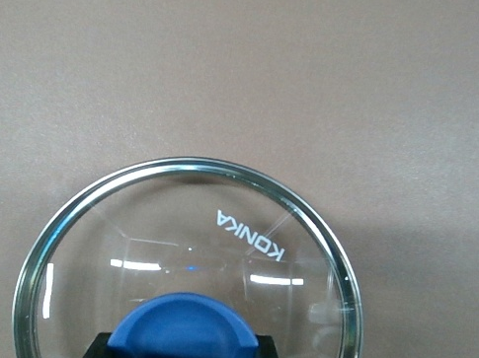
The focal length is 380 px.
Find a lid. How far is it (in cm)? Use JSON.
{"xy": [210, 229], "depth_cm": 20.6}
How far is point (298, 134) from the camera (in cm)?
21.6
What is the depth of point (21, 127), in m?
0.216
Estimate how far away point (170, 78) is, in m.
0.214
